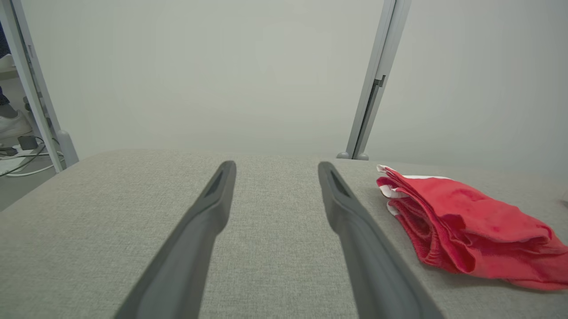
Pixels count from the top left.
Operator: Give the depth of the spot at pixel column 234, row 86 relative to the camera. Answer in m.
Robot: 0.639 metres
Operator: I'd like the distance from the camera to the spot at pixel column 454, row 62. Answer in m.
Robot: 0.614 metres
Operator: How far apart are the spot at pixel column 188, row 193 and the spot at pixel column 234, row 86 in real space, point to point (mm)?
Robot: 424 millimetres
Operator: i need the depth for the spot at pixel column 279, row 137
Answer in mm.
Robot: 720 millimetres
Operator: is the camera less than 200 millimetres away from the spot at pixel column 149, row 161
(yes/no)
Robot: No
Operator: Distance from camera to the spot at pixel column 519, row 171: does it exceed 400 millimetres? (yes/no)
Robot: Yes
